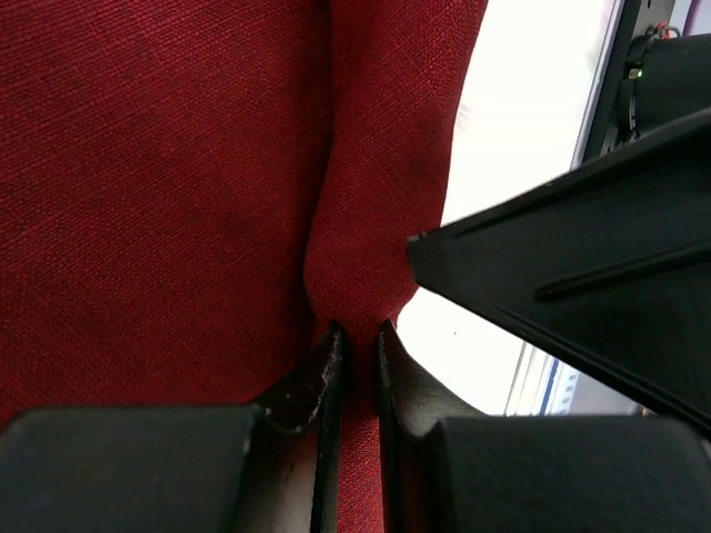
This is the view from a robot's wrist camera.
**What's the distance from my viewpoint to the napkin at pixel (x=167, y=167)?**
109 millimeters

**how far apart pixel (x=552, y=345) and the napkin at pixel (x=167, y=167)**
102 millimeters

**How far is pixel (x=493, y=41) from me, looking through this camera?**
195 millimeters

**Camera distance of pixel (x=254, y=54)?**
118 millimeters

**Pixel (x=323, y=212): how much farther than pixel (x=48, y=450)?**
102 millimeters

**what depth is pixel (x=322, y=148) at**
141 millimeters

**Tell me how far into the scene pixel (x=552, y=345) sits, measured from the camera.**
97 millimeters

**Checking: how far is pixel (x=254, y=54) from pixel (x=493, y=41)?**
126 millimeters

